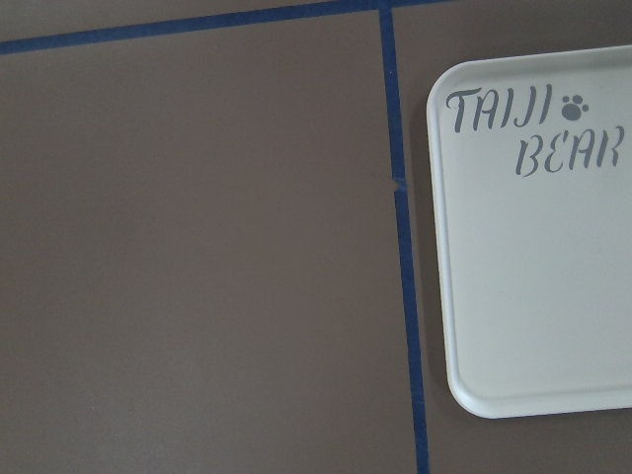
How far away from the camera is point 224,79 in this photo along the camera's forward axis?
35.1 cm

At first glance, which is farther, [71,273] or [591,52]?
[71,273]

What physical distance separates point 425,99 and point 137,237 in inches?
9.70

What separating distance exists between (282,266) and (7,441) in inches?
10.87

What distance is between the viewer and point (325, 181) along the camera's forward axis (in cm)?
35.3

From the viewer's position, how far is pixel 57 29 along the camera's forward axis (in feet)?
1.16

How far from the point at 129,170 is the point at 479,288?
286 millimetres

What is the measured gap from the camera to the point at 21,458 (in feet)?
1.25

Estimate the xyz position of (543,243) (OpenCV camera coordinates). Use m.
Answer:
(0.172, 0.003, 0.347)

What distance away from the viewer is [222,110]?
1.157 feet

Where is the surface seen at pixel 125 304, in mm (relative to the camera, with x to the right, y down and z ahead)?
(-152, 52, 367)

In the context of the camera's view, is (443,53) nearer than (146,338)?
Yes

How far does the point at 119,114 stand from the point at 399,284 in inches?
10.01

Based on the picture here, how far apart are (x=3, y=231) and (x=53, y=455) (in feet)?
0.62

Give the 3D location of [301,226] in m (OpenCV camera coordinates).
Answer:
(-0.012, -0.010, 0.357)

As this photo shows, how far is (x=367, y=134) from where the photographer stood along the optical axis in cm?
34.9

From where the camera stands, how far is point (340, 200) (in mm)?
354

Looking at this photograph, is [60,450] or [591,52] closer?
[591,52]

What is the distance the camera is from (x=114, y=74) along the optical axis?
13.96 inches

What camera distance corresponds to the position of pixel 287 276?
14.15 inches

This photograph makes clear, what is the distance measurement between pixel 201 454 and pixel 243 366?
0.08 m
